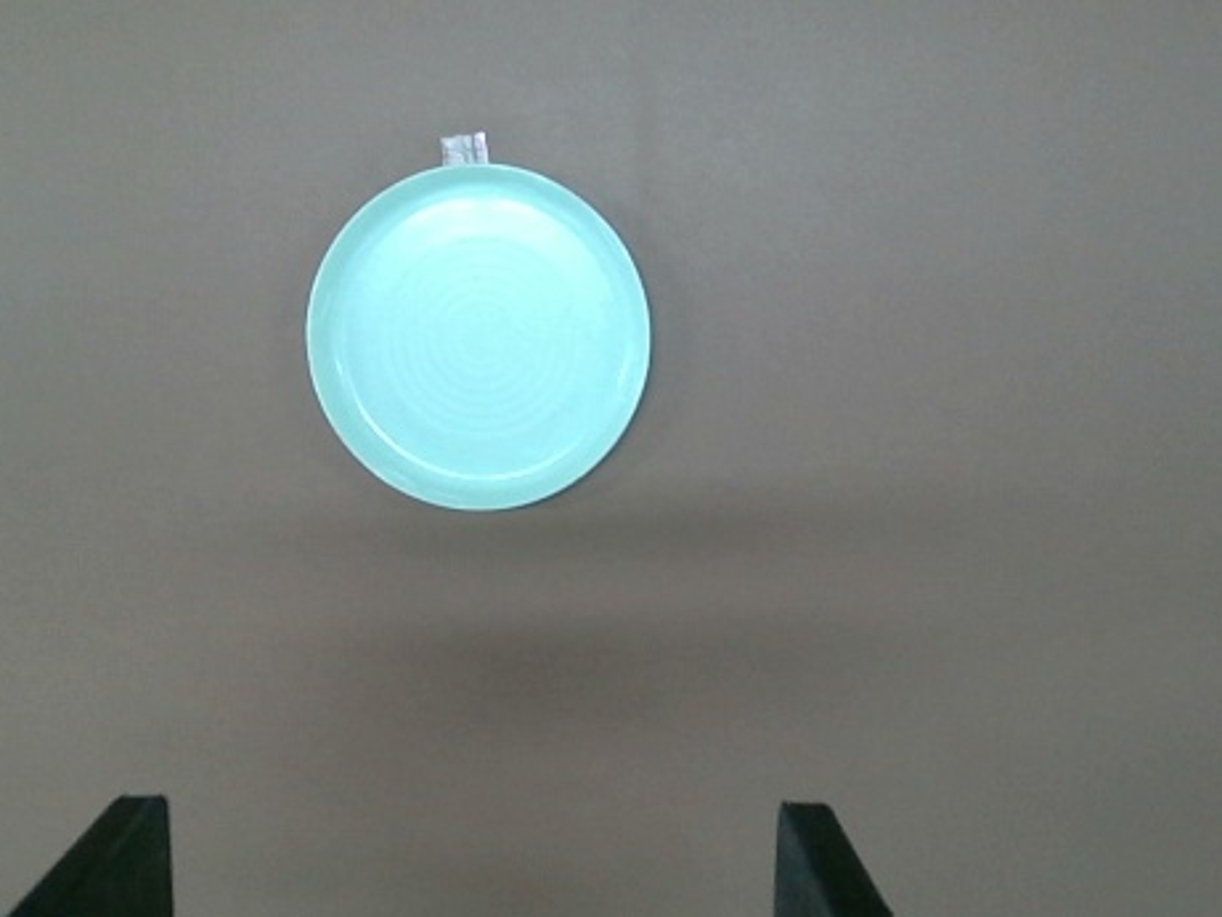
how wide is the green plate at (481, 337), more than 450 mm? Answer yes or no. No
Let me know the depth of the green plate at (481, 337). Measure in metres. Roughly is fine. 0.56 m
